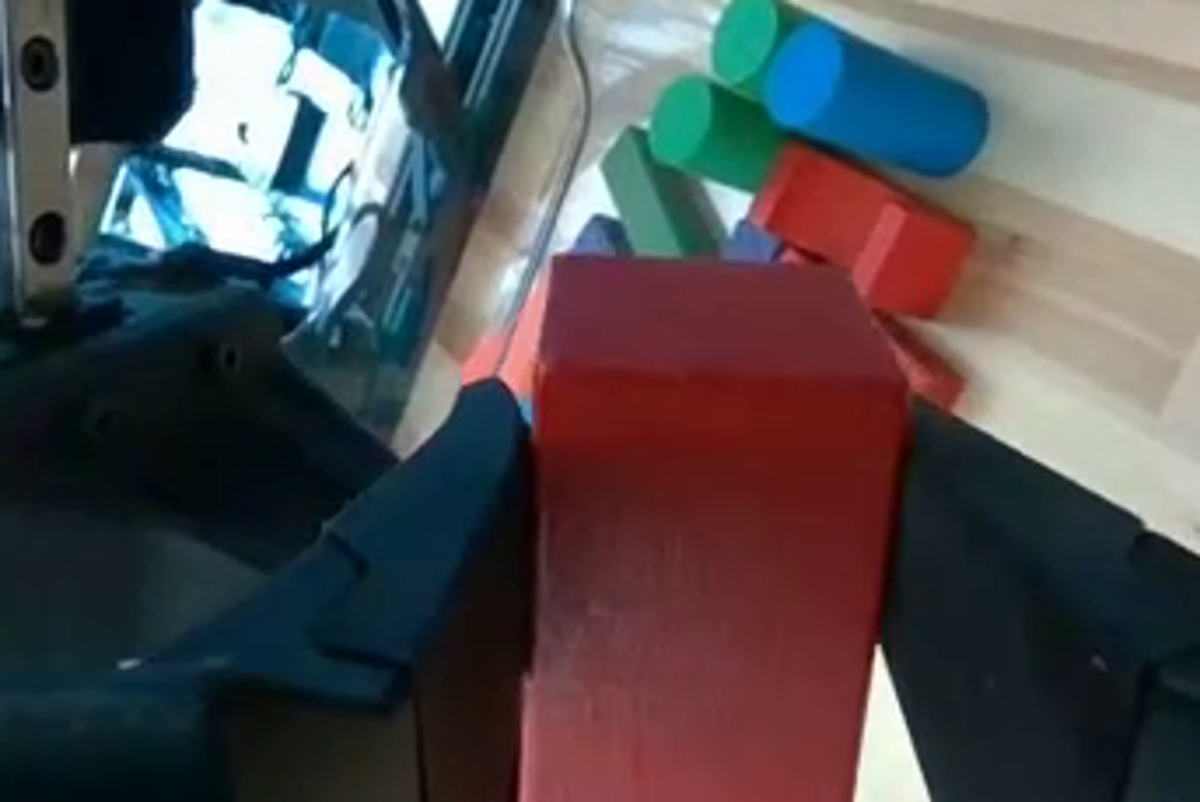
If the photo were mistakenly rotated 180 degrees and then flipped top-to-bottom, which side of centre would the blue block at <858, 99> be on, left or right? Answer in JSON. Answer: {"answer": "left"}
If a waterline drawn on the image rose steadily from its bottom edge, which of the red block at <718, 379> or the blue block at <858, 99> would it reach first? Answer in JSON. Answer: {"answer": "the red block"}
